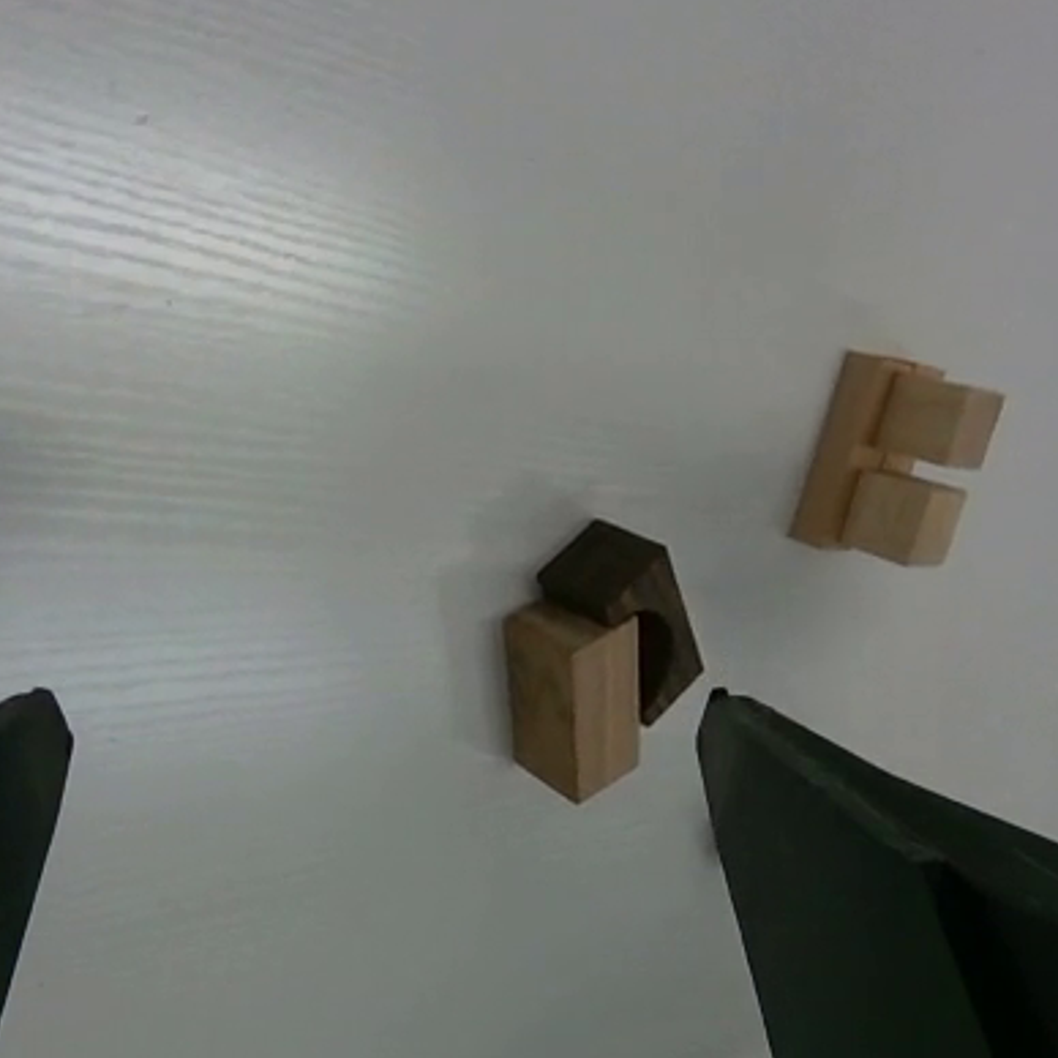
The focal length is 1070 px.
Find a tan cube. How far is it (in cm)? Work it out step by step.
Location: (573, 666)
Edges: (513, 704), (638, 699)
Size in pixels = sqrt((638 - 513)^2 + (704 - 699)^2) = 125 px
Physical size: about 3.9 cm
Distance from the camera = focal length * physical size / size in pixels = 1070 * 3.9 / 125 = 33.4 cm
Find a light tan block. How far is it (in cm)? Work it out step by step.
Location: (939, 421)
Edges: (885, 410), (991, 433)
Size in pixels = sqrt((991 - 885)^2 + (433 - 410)^2) = 108 px
Physical size: about 3.9 cm
Distance from the camera = focal length * physical size / size in pixels = 1070 * 3.9 / 108 = 38.6 cm
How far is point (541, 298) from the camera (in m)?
0.297
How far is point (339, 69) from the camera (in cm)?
23.8
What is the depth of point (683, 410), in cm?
35.1
